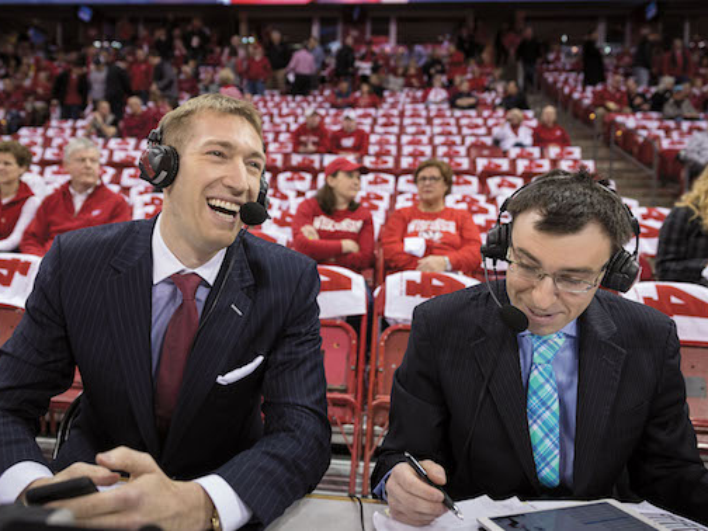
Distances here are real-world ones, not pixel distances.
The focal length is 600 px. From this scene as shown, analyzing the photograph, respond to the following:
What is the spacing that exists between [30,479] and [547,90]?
15.3 m

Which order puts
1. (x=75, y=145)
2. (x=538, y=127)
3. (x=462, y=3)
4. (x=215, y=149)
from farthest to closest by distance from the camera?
(x=462, y=3), (x=538, y=127), (x=75, y=145), (x=215, y=149)

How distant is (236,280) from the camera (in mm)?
1466

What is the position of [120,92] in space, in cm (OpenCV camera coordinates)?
(-453, -336, 1165)

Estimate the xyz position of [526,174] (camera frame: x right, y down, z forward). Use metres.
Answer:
(2.13, -1.12, 7.47)

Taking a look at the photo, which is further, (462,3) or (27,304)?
(462,3)

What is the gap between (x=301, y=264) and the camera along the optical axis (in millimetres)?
1565

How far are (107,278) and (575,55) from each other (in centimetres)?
1922

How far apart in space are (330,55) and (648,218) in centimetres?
1337

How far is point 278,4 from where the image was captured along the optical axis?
770 inches

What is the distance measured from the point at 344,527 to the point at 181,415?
471mm

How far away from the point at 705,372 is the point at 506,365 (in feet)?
6.32

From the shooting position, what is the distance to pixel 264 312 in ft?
4.78

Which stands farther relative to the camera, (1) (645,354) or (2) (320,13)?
(2) (320,13)

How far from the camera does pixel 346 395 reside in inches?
106

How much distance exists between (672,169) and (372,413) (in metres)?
7.31

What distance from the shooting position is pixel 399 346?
3.02 meters

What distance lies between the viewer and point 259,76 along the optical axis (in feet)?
44.7

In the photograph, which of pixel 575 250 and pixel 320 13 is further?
pixel 320 13

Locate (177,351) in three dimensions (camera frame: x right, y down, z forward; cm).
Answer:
(-42, 20, 142)

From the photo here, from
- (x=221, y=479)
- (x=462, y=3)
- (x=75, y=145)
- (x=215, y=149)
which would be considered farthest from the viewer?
(x=462, y=3)

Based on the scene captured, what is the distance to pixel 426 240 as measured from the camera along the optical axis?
4.22 meters

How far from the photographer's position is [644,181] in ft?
28.5
